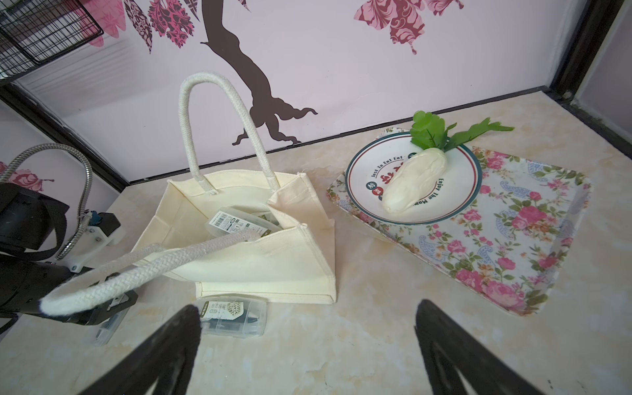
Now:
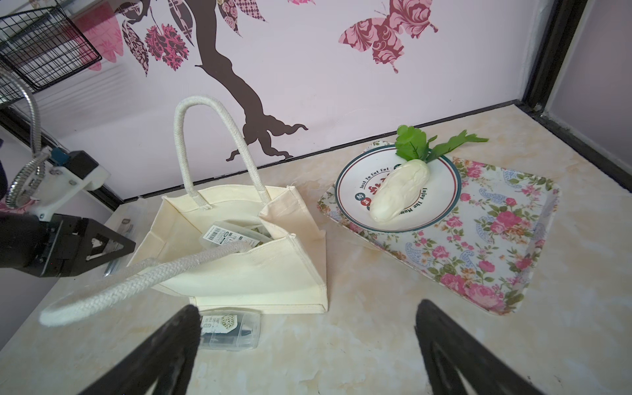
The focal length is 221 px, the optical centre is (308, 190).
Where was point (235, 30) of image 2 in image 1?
[243, 3]
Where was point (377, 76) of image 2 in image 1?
[393, 57]
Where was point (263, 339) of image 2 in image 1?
[269, 327]
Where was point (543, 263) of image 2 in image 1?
[569, 263]
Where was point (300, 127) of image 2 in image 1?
[309, 111]
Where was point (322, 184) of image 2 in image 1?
[331, 171]
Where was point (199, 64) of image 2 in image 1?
[205, 41]
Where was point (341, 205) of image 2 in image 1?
[352, 194]
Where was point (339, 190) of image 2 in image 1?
[349, 178]
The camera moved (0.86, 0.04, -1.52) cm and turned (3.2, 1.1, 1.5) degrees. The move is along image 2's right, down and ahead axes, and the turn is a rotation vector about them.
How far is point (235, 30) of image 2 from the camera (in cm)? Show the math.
Match in image 1: (243, 3)
Lens distortion: small, but non-square pixels can throw off triangulation
Estimated depth ≈ 44.6 cm
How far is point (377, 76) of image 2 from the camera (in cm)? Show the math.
Match in image 1: (393, 57)
Lens distortion: small, but non-square pixels can throw off triangulation
Estimated depth ≈ 49.0 cm
